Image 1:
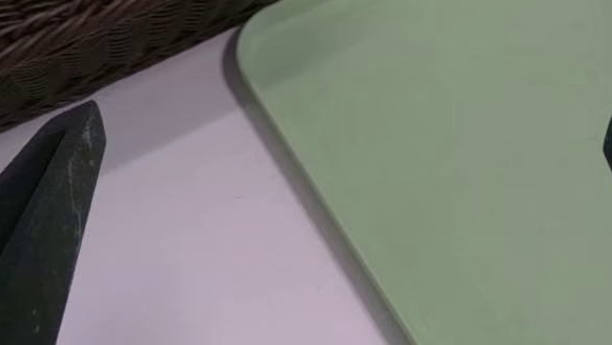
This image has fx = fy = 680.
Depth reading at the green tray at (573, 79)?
14.9 inches.
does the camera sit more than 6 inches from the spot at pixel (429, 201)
yes
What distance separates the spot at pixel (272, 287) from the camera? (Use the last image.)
It's roughly 12.7 inches from the lens.
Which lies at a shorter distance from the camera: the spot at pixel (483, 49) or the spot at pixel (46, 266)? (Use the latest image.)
The spot at pixel (46, 266) is the nearer one.
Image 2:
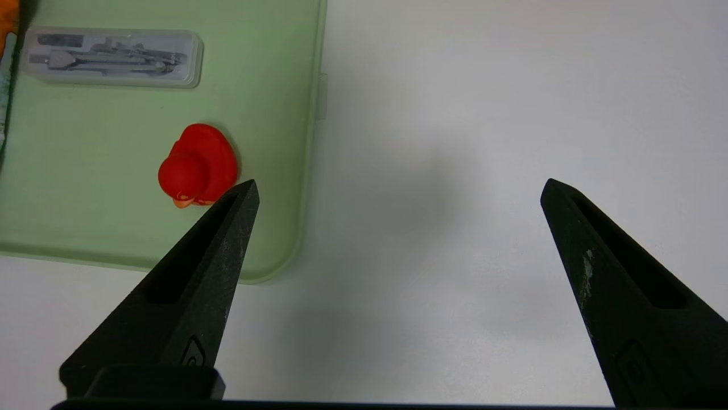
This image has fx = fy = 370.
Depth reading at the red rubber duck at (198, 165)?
Depth: 8.4 inches.
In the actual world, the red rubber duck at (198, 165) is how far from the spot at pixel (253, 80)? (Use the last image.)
My estimate is 2.9 inches.
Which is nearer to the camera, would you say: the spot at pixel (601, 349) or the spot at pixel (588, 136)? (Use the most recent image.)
The spot at pixel (601, 349) is in front.
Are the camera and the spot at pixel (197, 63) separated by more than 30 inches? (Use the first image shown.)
no
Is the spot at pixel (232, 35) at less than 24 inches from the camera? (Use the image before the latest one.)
yes
